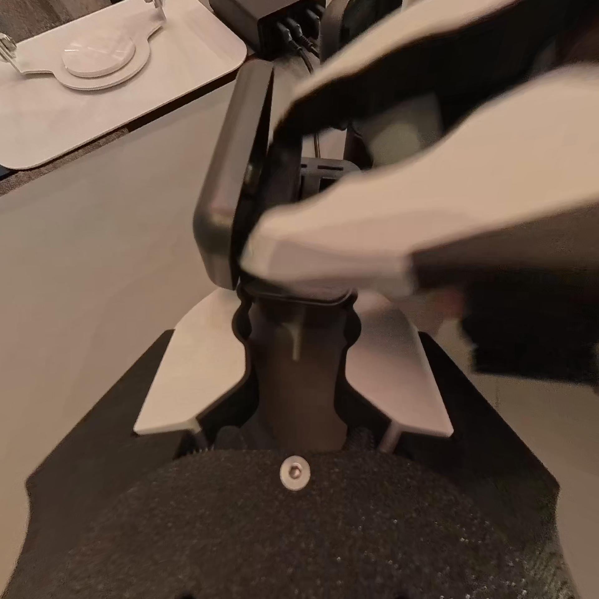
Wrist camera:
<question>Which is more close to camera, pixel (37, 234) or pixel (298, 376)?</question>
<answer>pixel (298, 376)</answer>
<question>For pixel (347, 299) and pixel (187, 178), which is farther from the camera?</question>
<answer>pixel (187, 178)</answer>
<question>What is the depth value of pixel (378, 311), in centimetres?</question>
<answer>10.1</answer>
